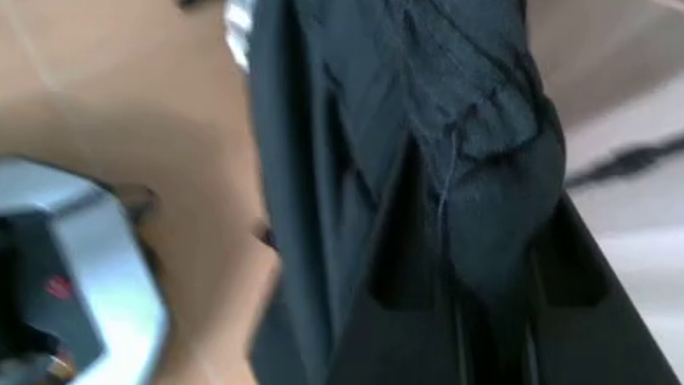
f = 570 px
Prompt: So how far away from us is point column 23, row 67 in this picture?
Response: 1.24 metres.

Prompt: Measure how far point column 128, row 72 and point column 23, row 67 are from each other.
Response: 0.20 metres.

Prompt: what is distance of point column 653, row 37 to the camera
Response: 0.78 metres.

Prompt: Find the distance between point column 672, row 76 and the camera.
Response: 0.79 metres.

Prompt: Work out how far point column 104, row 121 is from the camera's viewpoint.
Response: 1.25 metres.

